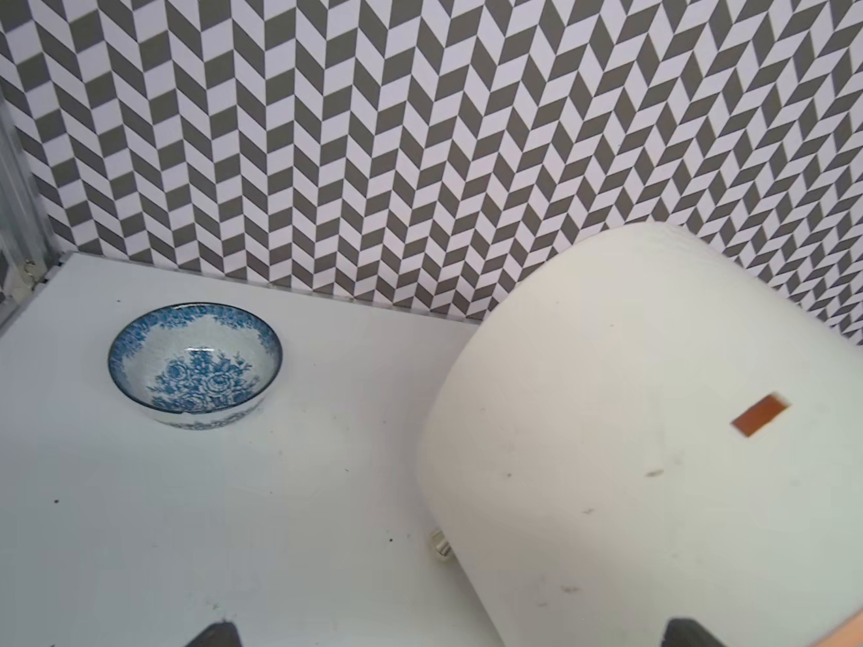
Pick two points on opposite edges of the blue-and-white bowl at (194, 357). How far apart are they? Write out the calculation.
Real span ≈ 10.8 cm
Edge pixels: (195, 302), (195, 428)
Span in pixels = 428 - 302 = 126 px
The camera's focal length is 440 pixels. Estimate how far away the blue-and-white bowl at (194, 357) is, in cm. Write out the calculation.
Distance from the camera = focal length · real span / span in pixels = 440 · 10.8 / 126 = 37.7 cm
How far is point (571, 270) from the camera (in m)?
0.198
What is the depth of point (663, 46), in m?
0.406
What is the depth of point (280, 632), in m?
0.286
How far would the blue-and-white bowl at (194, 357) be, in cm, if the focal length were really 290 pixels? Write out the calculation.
Distance from the camera = focal length · real span / span in pixels = 290 · 10.8 / 126 = 24.9 cm
